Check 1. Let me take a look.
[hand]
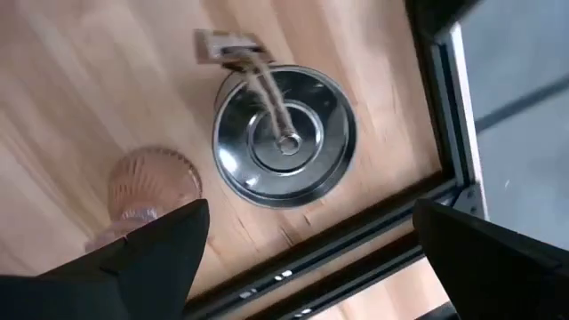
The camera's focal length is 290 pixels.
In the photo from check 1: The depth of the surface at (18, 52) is 18.0 centimetres.
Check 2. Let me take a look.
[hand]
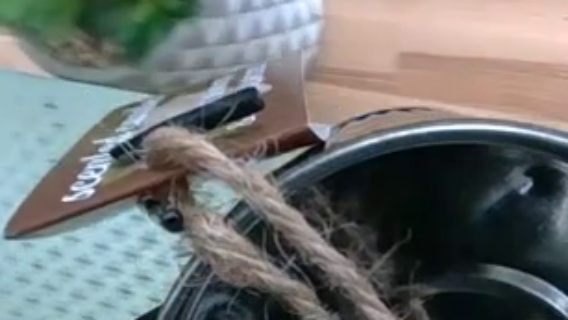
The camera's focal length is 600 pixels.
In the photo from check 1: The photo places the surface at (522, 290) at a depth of 6.4 centimetres.
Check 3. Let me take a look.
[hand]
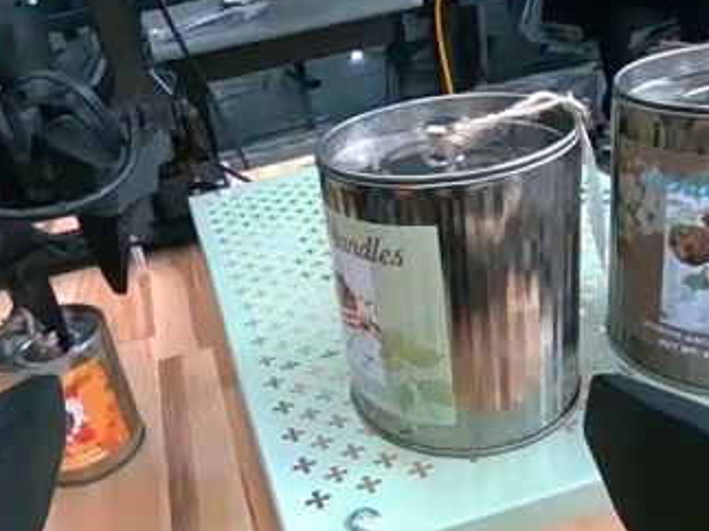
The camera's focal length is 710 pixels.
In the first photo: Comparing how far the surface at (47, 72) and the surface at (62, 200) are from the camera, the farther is the surface at (62, 200).
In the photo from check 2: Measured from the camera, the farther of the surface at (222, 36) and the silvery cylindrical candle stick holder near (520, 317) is the surface at (222, 36).
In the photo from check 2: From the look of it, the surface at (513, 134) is 6.7 centimetres from the camera.
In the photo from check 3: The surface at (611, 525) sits 36.3 centimetres from the camera.
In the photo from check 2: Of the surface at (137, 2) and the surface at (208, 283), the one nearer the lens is the surface at (208, 283).
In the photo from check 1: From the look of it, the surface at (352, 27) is 22.1 centimetres from the camera.
